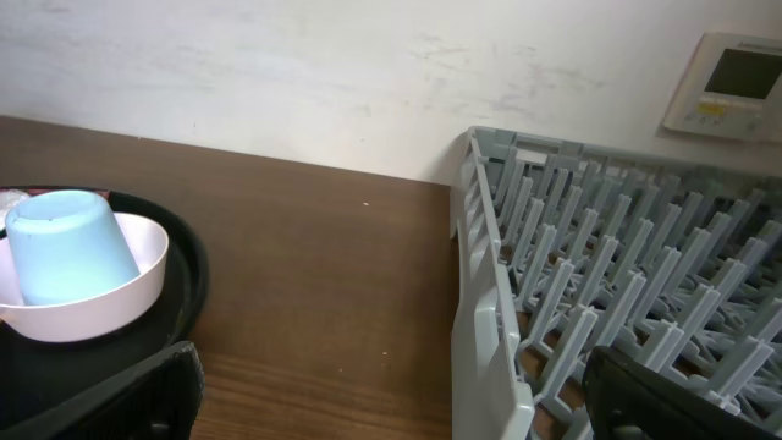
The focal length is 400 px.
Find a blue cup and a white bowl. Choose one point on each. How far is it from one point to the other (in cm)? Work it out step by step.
Blue cup: pixel (75, 263), depth ≈ 25.9 cm
White bowl: pixel (80, 319), depth ≈ 26.2 cm
Gap in the image plane ≈ 3.8 cm
Depth gap = 26.2 - 25.9 = 0.3 cm
Straight-line distance = √(gap in the image plane² + depth gap²) = √(3.8² + 0.3²) = 3.8 cm
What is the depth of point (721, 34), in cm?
48.1
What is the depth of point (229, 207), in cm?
48.3
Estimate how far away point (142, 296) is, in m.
0.29
